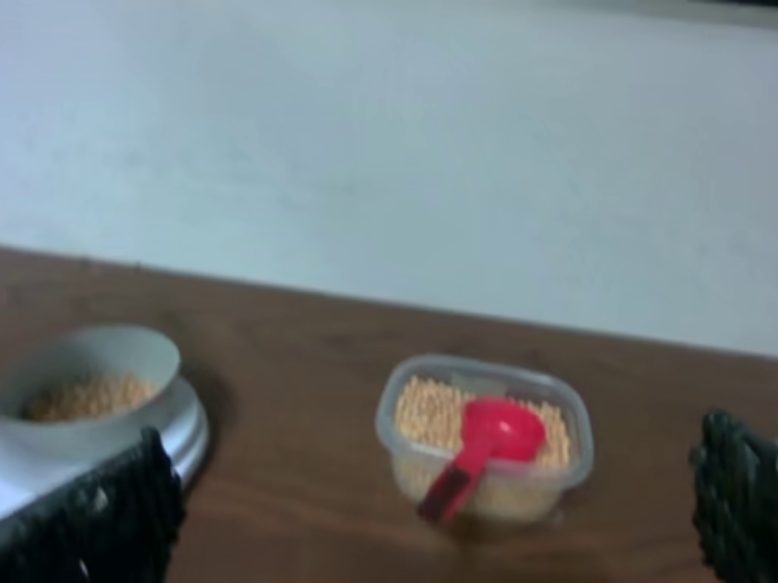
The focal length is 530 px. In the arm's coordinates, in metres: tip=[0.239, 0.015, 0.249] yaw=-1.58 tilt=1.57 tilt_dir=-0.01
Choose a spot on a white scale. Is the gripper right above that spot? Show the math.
White scale: at (0, 476)
Going straight down, the gripper lands: below the image
Gap right in the image ≈ -0.260 m
Gap up in the image ≈ 0.190 m
Image right, in the arm's axes = (cos(yaw), sin(yaw)) = (cos(-1.58), sin(-1.58)) = (-0.009, -1.000)
Image up, in the arm's axes = (-sin(yaw), cos(yaw)) = (1.000, -0.009)
Move = gap right × image right + gap up × image up = -0.260 × (-0.009, -1.000) + 0.190 × (1.000, -0.009) = (0.192, 0.258) m
Target = tip + move = (0.239, 0.015) + (0.192, 0.258) = (0.431, 0.273) m
Length of the move = √(0.192² + 0.258²) = 0.322 m
Lined up (within 0.02 m)? 0.322 ≥ 0.02, so no
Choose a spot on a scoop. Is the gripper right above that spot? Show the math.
Scoop: at (501, 428)
Going straight down, the gripper lands: below the image
Gap right in the image ≈ 0.077 m
Gap up in the image ≈ 0.242 m
Image right, in the arm's axes = (cos(yaw), sin(yaw)) = (cos(-1.58), sin(-1.58)) = (-0.009, -1.000)
Image up, in the arm's axes = (-sin(yaw), cos(yaw)) = (1.000, -0.009)
Move = gap right × image right + gap up × image up = 0.077 × (-0.009, -1.000) + 0.242 × (1.000, -0.009) = (0.241, -0.079) m
Target = tip + move = (0.239, 0.015) + (0.241, -0.079) = (0.480, -0.064) m
Length of the move = √(0.241² + (-0.079)²) = 0.254 m
Lined up (within 0.02 m)? 0.254 ≥ 0.02, so no
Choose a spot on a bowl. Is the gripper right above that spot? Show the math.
Bowl: at (120, 348)
Going straight down, the gripper lands: below the image
Gap right in the image ≈ -0.231 m
Gap up in the image ≈ 0.297 m
Image right, in the arm's axes = (cos(yaw), sin(yaw)) = (cos(-1.58), sin(-1.58)) = (-0.009, -1.000)
Image up, in the arm's axes = (-sin(yaw), cos(yaw)) = (1.000, -0.009)
Move = gap right × image right + gap up × image up = -0.231 × (-0.009, -1.000) + 0.297 × (1.000, -0.009) = (0.299, 0.228) m
Target = tip + move = (0.239, 0.015) + (0.299, 0.228) = (0.538, 0.243) m
Length of the move = √(0.299² + 0.228²) = 0.376 m
Lined up (within 0.02 m)? 0.376 ≥ 0.02, so no
